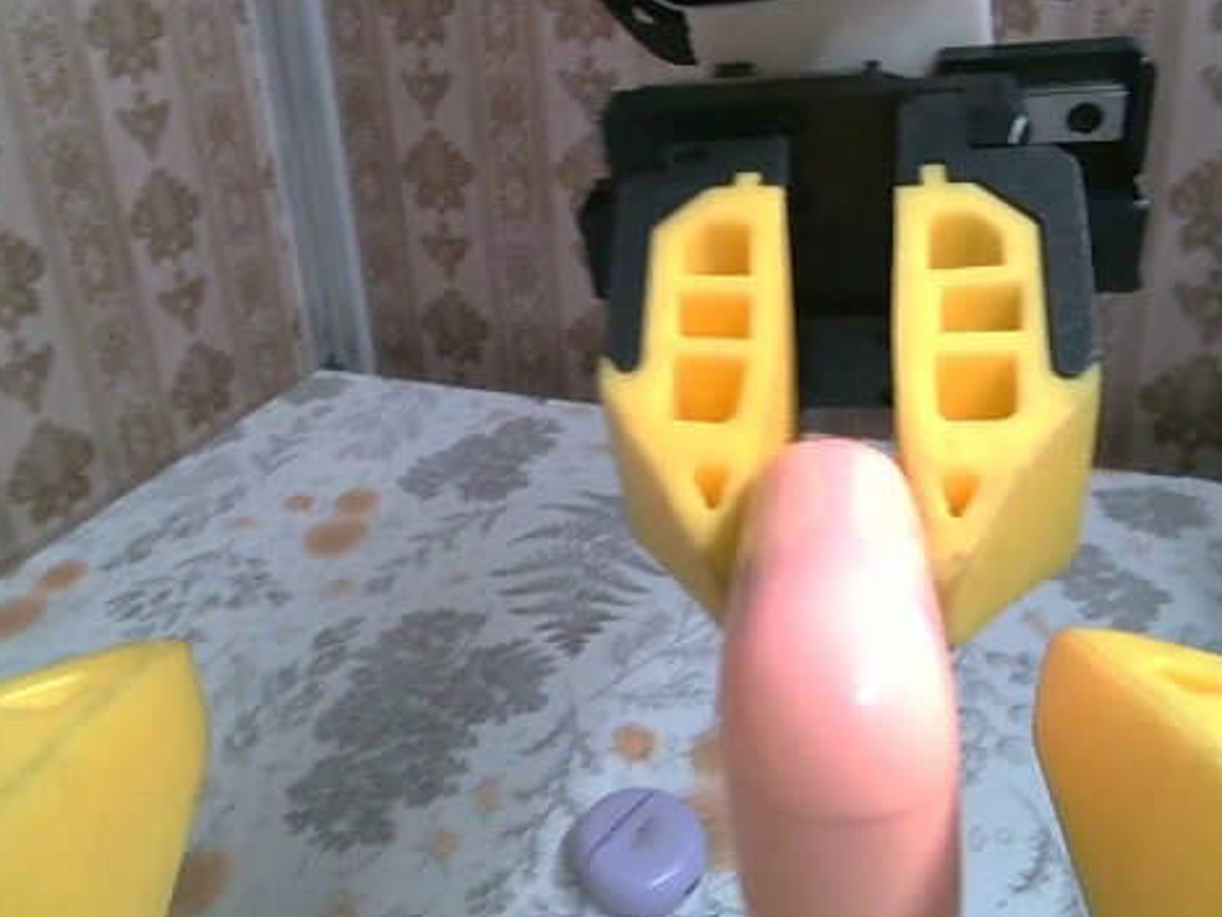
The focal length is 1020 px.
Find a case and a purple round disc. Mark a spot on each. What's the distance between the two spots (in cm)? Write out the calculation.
Case: at (844, 675), depth ≈ 8.6 cm
Purple round disc: at (635, 847), depth ≈ 37.5 cm
Difference across the image ≈ 16.9 cm
Depth difference = 37.5 − 8.6 = 28.9 cm
Straight-line distance = √(difference across the image² + depth difference²) = √(16.9² + 28.9²) = 33.5 cm
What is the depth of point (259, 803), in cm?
43.0
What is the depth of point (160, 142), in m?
0.741
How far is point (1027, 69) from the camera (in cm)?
17.3
